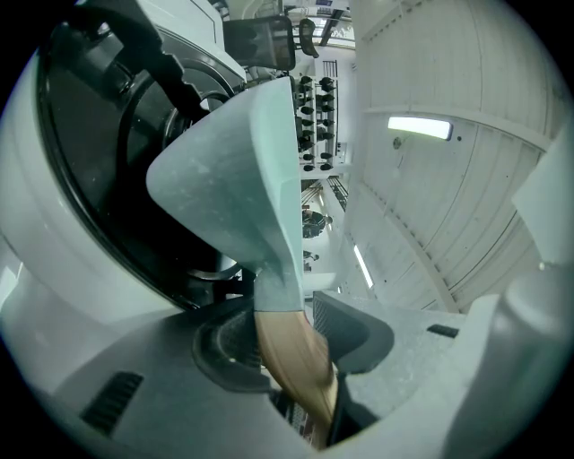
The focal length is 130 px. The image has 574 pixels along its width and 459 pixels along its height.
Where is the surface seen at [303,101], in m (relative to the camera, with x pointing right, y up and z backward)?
(0.194, 1.660, -1.396)

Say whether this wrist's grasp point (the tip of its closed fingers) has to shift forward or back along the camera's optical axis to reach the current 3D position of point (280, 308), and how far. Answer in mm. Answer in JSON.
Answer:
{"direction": "back", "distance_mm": 33}

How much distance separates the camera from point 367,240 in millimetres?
3407

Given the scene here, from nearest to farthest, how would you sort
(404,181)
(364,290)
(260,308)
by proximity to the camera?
(260,308)
(404,181)
(364,290)

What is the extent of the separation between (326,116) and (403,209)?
2.298 m

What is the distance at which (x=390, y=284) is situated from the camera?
2.345 m

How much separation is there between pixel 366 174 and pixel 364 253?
220.0cm

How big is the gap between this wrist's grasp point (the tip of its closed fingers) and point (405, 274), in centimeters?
286.4

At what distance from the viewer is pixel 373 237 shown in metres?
3.076

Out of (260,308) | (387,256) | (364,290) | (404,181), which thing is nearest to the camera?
(260,308)

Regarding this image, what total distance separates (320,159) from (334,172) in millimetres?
841

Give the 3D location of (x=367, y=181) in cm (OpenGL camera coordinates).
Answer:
(206.2, 121.9, -318.1)

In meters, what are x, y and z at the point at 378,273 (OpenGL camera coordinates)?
(2.177, -1.130, -2.875)

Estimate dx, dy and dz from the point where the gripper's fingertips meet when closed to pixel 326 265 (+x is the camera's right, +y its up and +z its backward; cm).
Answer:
(134.8, -133.9, -464.4)

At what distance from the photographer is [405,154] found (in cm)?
169.8

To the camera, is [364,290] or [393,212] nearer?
[393,212]

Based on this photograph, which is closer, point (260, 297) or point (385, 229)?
point (260, 297)

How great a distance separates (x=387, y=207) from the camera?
7.579 ft

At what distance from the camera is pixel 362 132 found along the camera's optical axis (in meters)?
2.715

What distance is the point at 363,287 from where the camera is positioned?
11.205ft

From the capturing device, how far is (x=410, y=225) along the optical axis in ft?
6.061

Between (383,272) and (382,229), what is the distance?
3.159 ft

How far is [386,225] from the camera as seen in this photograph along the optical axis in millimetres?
2532

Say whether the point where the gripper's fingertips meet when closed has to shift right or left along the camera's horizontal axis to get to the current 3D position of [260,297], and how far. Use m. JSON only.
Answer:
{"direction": "left", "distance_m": 0.026}

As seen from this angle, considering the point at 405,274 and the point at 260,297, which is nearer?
the point at 260,297

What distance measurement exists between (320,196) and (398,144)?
3.598 metres

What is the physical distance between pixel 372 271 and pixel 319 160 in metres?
3.059
